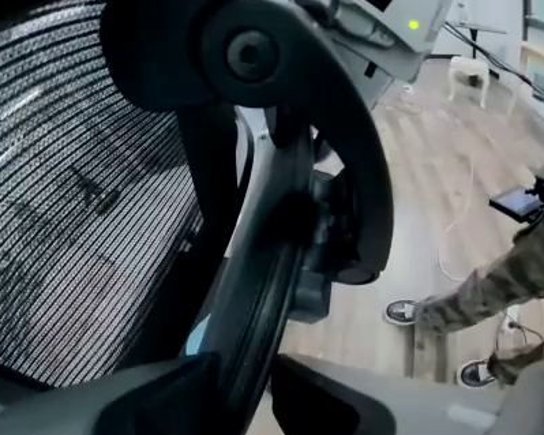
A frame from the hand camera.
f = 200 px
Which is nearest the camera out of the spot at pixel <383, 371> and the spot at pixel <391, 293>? It looks like the spot at pixel <383, 371> is nearer.
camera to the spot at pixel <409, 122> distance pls That's 160.7 centimetres.
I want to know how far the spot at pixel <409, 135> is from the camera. Somewhere near 148.3 centimetres.
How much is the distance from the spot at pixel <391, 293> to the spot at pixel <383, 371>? Roughly 33.5 centimetres in a straight line.
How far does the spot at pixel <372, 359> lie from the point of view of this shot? 67.1 centimetres.
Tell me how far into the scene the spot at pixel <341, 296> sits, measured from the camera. Somewhere near 87.9 centimetres.
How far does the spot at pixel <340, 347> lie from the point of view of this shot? 73.7 centimetres.
